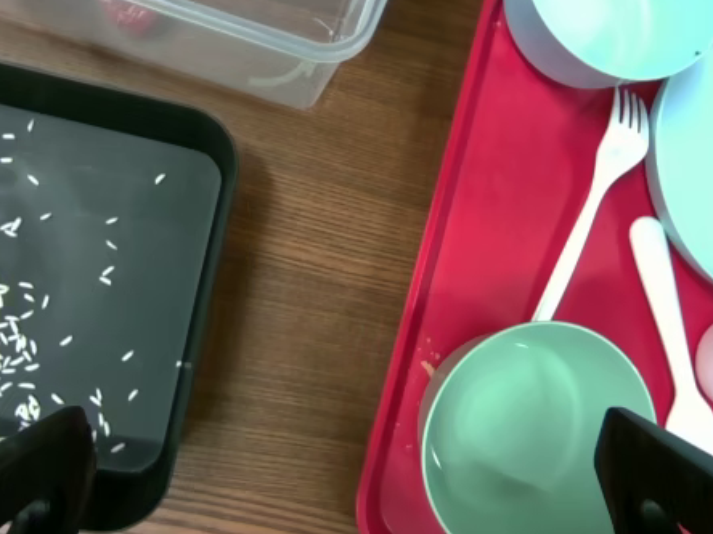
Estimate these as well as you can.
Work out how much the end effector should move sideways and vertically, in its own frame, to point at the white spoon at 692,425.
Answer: Right by 0.200 m, then down by 0.151 m
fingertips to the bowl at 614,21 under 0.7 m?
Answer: Yes
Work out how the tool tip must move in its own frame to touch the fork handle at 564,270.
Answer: Right by 0.121 m, then down by 0.066 m, then forward by 0.187 m
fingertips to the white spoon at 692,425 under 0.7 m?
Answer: Yes
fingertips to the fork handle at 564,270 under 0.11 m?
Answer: No
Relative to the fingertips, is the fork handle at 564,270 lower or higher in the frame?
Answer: Higher
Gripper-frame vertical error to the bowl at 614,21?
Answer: Up by 0.059 m
